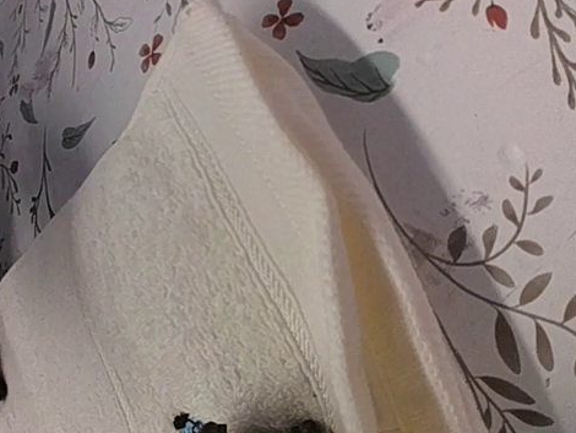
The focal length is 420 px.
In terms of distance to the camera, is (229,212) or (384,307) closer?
(384,307)

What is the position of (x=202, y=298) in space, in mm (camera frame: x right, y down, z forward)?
(-22, 21, 106)

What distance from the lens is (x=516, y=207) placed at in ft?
0.26

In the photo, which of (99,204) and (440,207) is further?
(99,204)

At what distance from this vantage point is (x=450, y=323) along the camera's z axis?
3.29 inches

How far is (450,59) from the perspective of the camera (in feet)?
0.28

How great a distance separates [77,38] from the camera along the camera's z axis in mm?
165

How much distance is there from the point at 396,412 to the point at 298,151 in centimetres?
5.8

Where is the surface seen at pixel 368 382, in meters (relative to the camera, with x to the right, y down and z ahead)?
(0.017, 0.034, 0.082)

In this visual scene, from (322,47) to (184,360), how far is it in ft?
0.30

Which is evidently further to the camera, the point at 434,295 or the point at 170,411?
the point at 170,411

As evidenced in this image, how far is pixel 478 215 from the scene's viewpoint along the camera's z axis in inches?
3.22

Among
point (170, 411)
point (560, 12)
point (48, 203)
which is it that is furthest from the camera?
point (48, 203)

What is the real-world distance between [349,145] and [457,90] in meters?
0.03

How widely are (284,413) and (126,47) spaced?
139mm

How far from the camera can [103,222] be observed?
129mm

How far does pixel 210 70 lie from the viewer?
0.10m

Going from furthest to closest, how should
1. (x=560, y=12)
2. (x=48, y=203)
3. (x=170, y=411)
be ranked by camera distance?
(x=48, y=203) → (x=170, y=411) → (x=560, y=12)

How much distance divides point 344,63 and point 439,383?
0.08 m

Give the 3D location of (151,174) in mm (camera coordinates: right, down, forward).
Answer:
(-40, -12, 117)

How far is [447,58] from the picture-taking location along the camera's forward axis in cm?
8.6

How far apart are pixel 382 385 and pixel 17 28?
0.923ft

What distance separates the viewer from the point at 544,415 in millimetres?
71
